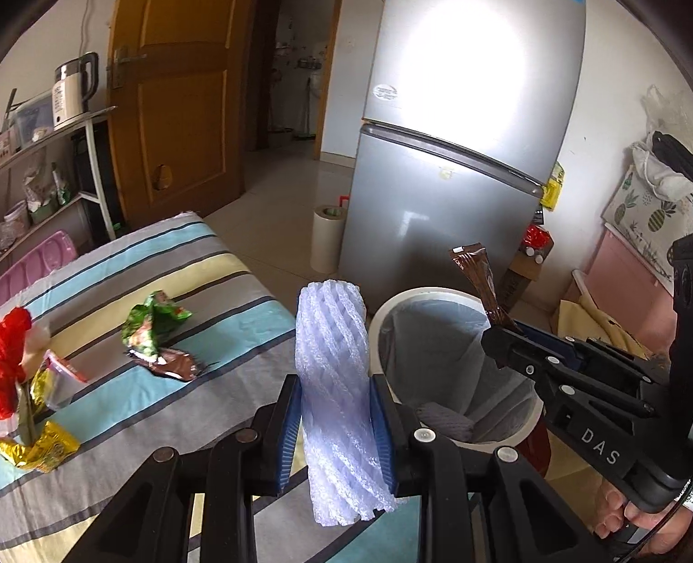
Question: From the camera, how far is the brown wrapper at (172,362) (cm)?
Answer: That's 17.9 centimeters.

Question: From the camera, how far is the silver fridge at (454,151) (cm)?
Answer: That's 57.5 centimeters.

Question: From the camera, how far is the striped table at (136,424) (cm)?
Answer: That's 14.5 centimeters.

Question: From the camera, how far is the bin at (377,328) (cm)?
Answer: That's 31.4 centimeters.

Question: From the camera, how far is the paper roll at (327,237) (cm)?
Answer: That's 103.1 centimeters.

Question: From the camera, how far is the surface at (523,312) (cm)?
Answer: That's 114.7 centimeters.

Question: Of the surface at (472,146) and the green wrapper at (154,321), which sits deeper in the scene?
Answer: The more distant is the surface at (472,146).

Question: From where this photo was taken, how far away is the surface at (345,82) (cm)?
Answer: The surface at (345,82) sits about 197.5 centimeters away.

